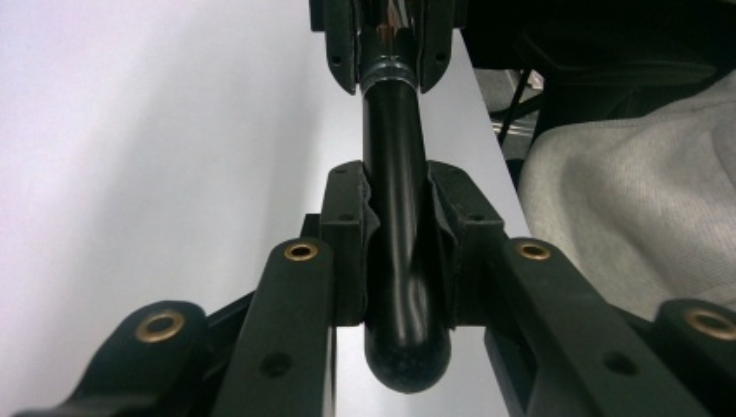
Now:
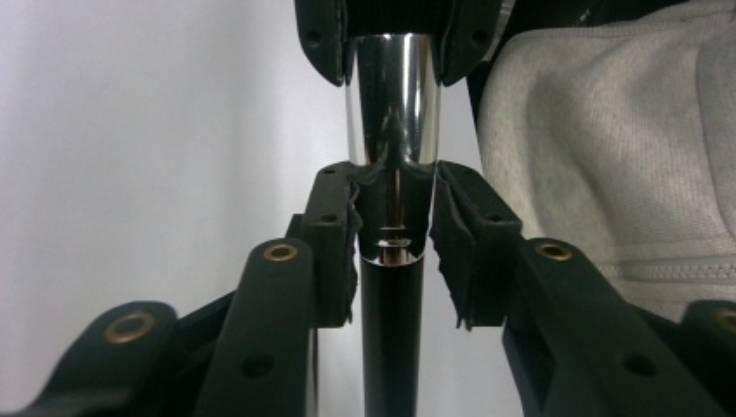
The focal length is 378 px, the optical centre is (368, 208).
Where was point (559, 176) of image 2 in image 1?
[604, 242]
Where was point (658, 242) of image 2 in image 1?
[718, 285]
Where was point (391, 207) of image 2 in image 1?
moved
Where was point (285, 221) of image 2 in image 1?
hidden
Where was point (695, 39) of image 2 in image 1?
[707, 124]
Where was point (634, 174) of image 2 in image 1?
[677, 225]
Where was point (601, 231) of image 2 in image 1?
[657, 290]
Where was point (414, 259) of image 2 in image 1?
moved
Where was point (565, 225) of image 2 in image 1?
[618, 287]
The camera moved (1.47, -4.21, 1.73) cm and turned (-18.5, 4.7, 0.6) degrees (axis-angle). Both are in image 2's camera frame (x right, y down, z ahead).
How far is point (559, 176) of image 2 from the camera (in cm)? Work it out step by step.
Match in image 1: (604, 242)
Lens distortion: small
Without the rotation = (604, 242) rotated by (18.5, -4.7, -0.6) degrees = (567, 117)
Disparity in y = 117 - 176 = -59 px
Pixels from centre = 117 - 208 = -91 px
Depth = (focal length · move down - pixels from centre · move ahead) / disparity = (378 · (-4.21) - (-91) · 1.73) / (-59) = (-1591.38 - (-157.43)) / (-59) = -1433.95 / (-59) = 24.3 cm
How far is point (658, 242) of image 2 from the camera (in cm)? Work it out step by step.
Match in image 1: (718, 285)
Lens distortion: small
Without the rotation = (718, 285) rotated by (18.5, -4.7, -0.6) degrees = (661, 157)
Disparity in y = 157 - 242 = -85 px
Pixels from centre = 157 - 208 = -51 px
Depth = (focal length · move down - pixels from centre · move ahead) / disparity = (378 · (-4.21) - (-51) · 1.73) / (-85) = (-1591.38 - (-88.23)) / (-85) = -1503.15 / (-85) = 17.7 cm
